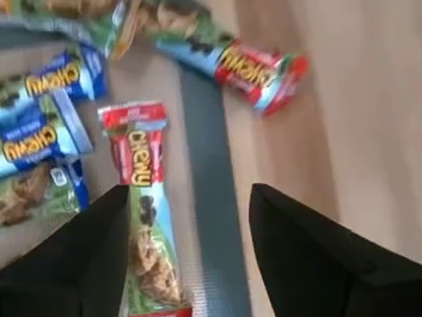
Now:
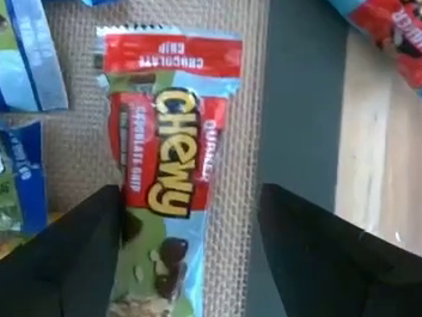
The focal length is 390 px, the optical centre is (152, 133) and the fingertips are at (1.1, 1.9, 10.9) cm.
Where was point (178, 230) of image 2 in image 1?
[147, 192]
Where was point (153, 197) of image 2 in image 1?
[133, 179]
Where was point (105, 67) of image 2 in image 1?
[104, 127]
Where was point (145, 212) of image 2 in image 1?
[131, 187]
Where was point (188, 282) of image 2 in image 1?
[159, 217]
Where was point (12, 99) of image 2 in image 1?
[65, 149]
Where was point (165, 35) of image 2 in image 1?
[129, 106]
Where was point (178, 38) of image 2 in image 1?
[135, 107]
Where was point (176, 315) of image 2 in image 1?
[154, 232]
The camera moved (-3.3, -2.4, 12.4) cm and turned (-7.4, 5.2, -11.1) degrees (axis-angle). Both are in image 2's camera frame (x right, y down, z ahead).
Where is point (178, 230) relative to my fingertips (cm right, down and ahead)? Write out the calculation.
In image 1: (147, 192)
Lens distortion: small
Without the rotation = (147, 192) rotated by (7.4, -5.2, 11.1) degrees = (105, 136)
Shift in y = 136 - 230 = -94 px
Pixels from centre = 136 - 133 = 3 px
Depth = (focal length * move down - pixels from centre * move ahead) / shift = (390 * (-2.4) - 3 * 12.4) / (-94) = (-936 - 37.2) / (-94) = -973.2 / (-94) = 10.4 cm
Right of the camera = (x - centre x) * depth / focal length = (178 - 152) * 10.4 / 390 = 0.7 cm
Down from the camera = (y - centre y) * depth / focal length = (230 - 133) * 10.4 / 390 = 2.6 cm
Offset = (right, down, depth) - fingertips = (0.7, 2.6, 10.4) - (1.1, 1.9, 10.9) = (-0.4, 0.7, -0.5) cm
Between the fingers? yes
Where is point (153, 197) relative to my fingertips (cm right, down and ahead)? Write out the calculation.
In image 1: (133, 179)
Lens distortion: small
Without the rotation = (133, 179) rotated by (7.4, -5.2, 11.1) degrees = (94, 121)
Shift in y = 121 - 197 = -76 px
Pixels from centre = 121 - 133 = -12 px
Depth = (focal length * move down - pixels from centre * move ahead) / shift = (390 * (-2.4) - (-12) * 12.4) / (-76) = (-936 - (-148.8)) / (-76) = -787.2 / (-76) = 10.4 cm
Right of the camera = (x - centre x) * depth / focal length = (153 - 152) * 10.4 / 390 = 0.0 cm
Down from the camera = (y - centre y) * depth / focal length = (197 - 133) * 10.4 / 390 = 1.7 cm
Offset = (right, down, depth) - fingertips = (0.0, 1.7, 10.4) - (1.1, 1.9, 10.9) = (-1.1, -0.2, -0.5) cm
Between the fingers? yes
